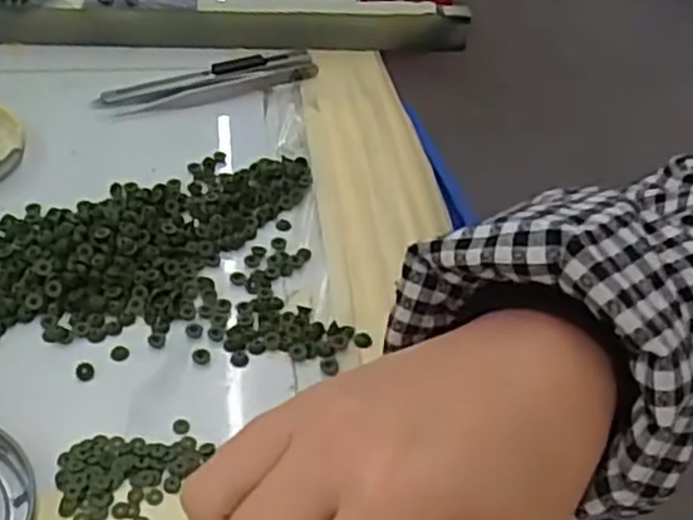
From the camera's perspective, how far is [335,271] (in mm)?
359

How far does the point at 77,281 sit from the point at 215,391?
0.257 ft

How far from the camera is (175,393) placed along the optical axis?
30.5 cm

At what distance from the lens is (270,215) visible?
388 millimetres

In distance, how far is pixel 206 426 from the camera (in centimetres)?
29.5

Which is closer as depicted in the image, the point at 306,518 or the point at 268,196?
the point at 306,518

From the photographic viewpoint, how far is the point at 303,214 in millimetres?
388

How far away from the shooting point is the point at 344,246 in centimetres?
37.1

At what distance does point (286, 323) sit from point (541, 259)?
5.15 inches

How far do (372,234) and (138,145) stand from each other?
13.9 cm

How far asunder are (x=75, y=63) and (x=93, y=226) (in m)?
0.179

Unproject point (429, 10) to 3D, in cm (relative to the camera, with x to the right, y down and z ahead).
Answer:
(5.2, -15.6, 51.2)

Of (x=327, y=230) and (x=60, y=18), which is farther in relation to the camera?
(x=60, y=18)

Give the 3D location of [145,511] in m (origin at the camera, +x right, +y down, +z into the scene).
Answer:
(-0.068, 0.085, 0.268)

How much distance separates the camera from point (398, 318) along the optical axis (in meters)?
0.273

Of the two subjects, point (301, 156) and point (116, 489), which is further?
point (301, 156)

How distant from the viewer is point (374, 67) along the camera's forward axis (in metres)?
0.491

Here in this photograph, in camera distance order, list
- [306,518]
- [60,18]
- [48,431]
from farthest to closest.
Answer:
[60,18] → [48,431] → [306,518]

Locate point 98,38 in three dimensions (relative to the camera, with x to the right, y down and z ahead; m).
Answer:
(-0.156, -0.140, 0.499)

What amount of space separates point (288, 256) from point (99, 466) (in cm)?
13.0

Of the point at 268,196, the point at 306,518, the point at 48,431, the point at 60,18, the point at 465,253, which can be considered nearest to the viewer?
the point at 306,518

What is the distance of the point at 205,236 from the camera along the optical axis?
0.366m
